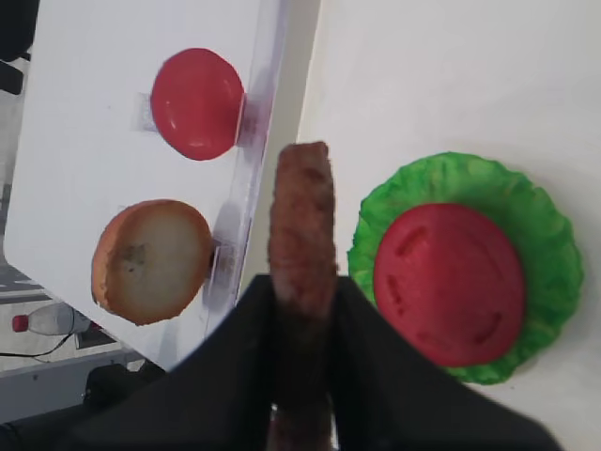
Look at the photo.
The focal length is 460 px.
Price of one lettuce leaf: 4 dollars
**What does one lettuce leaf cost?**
One lettuce leaf costs 4 dollars.

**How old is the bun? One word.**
Unknown

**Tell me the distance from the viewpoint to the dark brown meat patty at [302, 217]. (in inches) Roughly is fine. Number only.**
4

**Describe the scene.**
A dark gripper holds a brown, patty-like piece upright over a pale surface. To the right, a red round piece like a tomato slice sits on a green, ruffled leaf. To the left, another red round piece and a tan bun-like piece stand by a clear rack, with dark clutter beyond.

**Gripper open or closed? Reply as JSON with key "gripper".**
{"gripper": "closed"}

